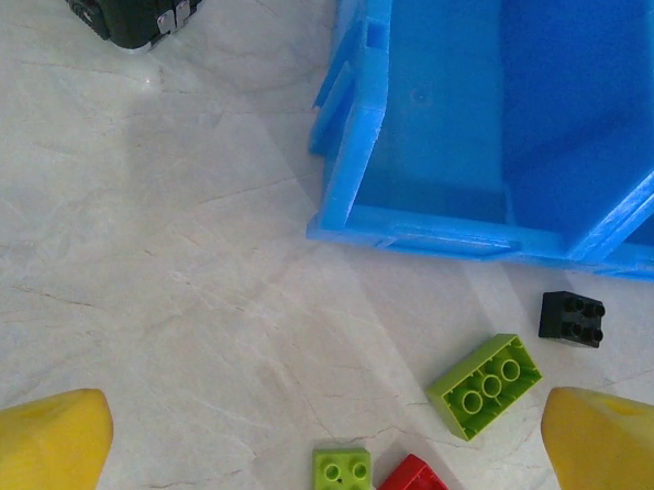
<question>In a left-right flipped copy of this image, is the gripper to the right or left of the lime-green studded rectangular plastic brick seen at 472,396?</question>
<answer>right</answer>
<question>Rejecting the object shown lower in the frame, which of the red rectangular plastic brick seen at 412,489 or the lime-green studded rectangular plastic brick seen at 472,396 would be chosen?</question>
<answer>the lime-green studded rectangular plastic brick</answer>
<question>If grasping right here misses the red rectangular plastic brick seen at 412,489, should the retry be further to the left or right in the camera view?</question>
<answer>right</answer>
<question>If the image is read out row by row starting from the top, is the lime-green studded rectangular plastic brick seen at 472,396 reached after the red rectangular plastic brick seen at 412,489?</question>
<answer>no</answer>
